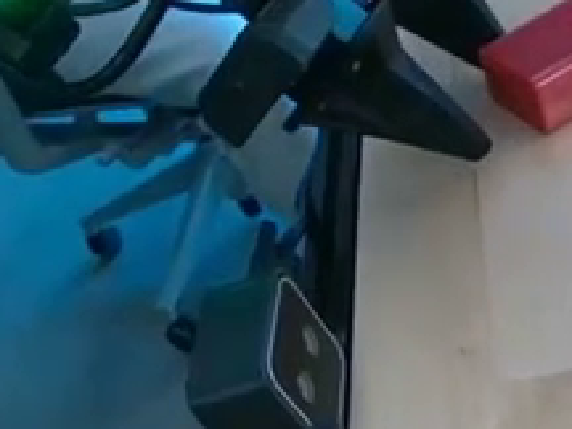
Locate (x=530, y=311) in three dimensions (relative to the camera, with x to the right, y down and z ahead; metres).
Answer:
(0.083, 0.033, 0.286)

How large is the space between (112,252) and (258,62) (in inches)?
68.79

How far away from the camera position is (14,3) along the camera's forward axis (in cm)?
33.7

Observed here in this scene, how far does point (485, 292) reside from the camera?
301 millimetres

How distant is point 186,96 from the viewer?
52.82 inches

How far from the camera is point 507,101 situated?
373 millimetres

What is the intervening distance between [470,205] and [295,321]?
0.357ft

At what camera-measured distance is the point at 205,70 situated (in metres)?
1.282

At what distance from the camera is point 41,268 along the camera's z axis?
81.66 inches

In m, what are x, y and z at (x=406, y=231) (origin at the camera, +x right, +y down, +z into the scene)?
(0.048, 0.007, 0.345)

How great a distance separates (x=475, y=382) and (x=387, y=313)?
5.1 centimetres

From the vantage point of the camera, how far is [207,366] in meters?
0.250

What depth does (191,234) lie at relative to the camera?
1.832 metres

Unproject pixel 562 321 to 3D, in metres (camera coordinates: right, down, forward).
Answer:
(0.092, 0.035, 0.277)

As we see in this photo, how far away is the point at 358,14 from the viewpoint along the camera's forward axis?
313mm

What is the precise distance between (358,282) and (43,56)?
0.138 meters

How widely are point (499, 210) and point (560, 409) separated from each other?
0.335 ft
